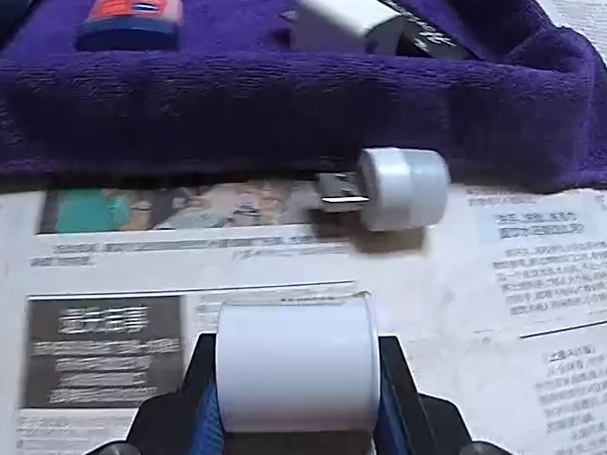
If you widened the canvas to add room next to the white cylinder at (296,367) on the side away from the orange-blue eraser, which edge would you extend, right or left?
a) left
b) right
b)
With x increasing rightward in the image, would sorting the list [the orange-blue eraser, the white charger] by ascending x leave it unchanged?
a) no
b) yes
b)
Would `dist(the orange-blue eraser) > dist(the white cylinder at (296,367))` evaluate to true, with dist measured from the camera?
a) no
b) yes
b)
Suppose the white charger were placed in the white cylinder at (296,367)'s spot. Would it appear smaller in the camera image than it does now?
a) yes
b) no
b)
